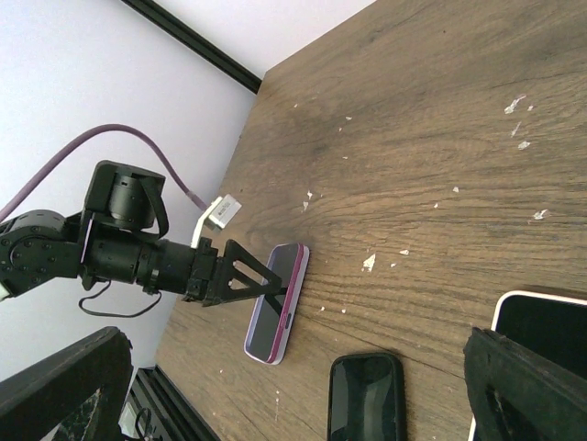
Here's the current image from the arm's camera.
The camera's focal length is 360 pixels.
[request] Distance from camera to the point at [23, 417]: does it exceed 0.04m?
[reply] Yes.
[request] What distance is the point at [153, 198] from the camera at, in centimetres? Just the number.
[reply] 36.9
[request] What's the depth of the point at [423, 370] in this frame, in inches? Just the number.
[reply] 11.3
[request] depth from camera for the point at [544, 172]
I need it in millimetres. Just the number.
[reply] 275
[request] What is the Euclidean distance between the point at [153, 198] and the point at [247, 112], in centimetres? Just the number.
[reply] 61.6
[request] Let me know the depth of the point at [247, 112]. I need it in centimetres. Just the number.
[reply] 92.8
